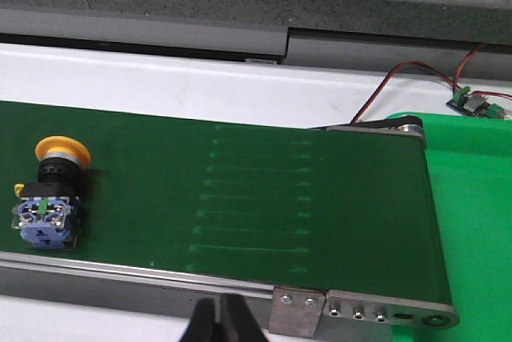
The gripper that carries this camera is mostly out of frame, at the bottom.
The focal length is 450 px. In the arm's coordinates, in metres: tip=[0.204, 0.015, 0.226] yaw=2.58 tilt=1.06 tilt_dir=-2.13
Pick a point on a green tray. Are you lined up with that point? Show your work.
Green tray: pixel (466, 275)
Going straight down, the gripper lands: below the picture
Gap right in the picture ≈ 0.191 m
Gap up in the picture ≈ 0.139 m
Picture right, in the arm's axes = (cos(yaw), sin(yaw)) = (cos(2.58), sin(2.58)) = (-0.846, 0.533)
Picture up, in the arm's axes = (-sin(yaw), cos(yaw)) = (-0.533, -0.846)
Move = gap right × picture right + gap up × picture up = 0.191 × (-0.846, 0.533) + 0.139 × (-0.533, -0.846) = (-0.236, -0.016) m
Goal = tip + move = (0.204, 0.015) + (-0.236, -0.016) = (-0.032, -0.001) m
Distance to move = √((-0.236)² + (-0.016)²) = 0.237 m
Lined up (within 0.02 m)? 0.237 ≥ 0.02, so no
